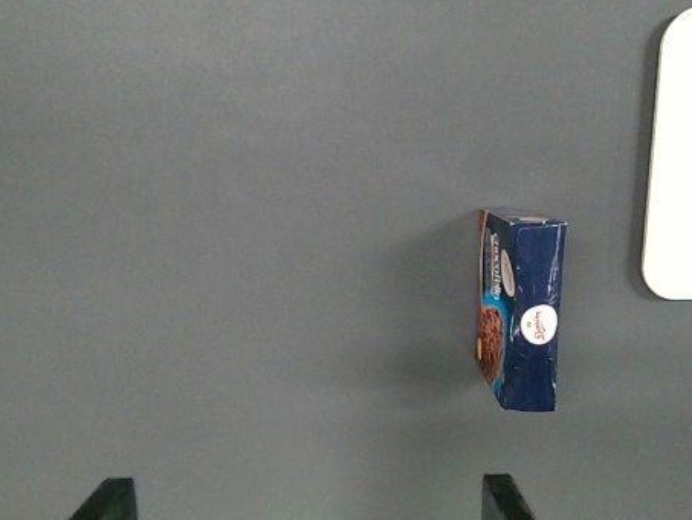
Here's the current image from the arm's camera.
Q: What's nearer the camera in this picture, point <122, 487> or point <365, 404>? Answer in JSON.
A: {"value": "point <122, 487>"}
Q: Distance from point <346, 373> to point <381, 424> (mm)? Answer in JSON.
A: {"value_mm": 61}
Q: How far away does point <381, 424> sit from the point where this was shot (mm)? Answer in JSON.
A: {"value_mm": 537}
